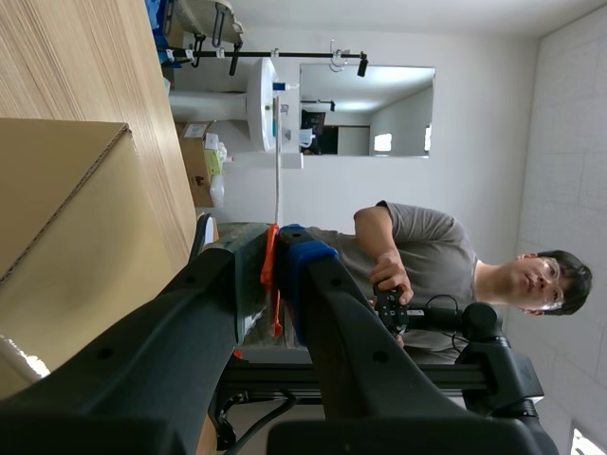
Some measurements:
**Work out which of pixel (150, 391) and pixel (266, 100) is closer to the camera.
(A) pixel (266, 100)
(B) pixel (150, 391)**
B

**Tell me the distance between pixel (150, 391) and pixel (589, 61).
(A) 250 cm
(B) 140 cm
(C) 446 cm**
A

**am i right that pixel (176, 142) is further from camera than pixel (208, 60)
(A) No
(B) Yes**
A

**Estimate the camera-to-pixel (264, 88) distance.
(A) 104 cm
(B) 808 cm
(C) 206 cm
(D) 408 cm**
C

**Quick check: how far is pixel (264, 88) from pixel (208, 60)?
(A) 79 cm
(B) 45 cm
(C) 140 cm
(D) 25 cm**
B

